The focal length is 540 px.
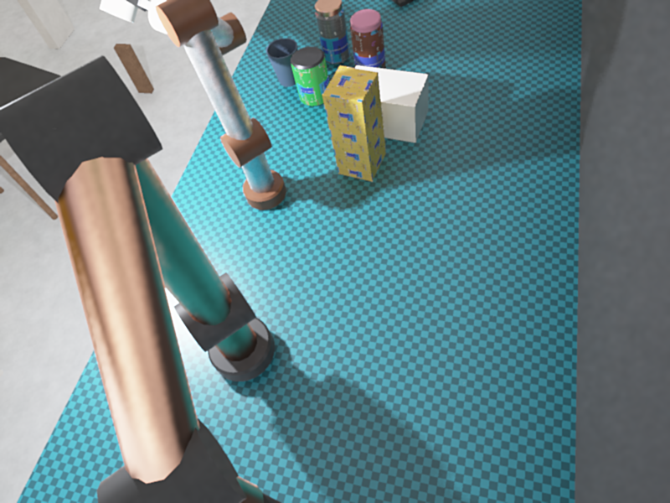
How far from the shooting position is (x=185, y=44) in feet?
2.713

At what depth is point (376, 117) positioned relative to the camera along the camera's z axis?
3.298 feet

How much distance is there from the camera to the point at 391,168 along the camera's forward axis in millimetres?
1096

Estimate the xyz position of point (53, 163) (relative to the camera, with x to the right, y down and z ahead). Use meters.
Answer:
(-0.200, -0.063, 0.384)

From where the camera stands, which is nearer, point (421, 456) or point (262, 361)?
point (421, 456)

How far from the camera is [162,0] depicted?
108.0 cm

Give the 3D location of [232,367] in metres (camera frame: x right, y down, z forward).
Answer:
(-0.165, 0.187, 0.868)

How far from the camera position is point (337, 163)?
1.080 meters

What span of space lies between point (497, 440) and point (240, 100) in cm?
67.5

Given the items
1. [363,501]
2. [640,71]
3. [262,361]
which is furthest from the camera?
[262,361]

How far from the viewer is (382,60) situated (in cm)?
122.2

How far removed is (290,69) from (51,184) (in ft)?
3.040

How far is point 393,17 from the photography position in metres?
1.371

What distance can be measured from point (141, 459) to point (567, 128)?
997 millimetres

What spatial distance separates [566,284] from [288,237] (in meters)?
0.502

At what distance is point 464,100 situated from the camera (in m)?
1.172
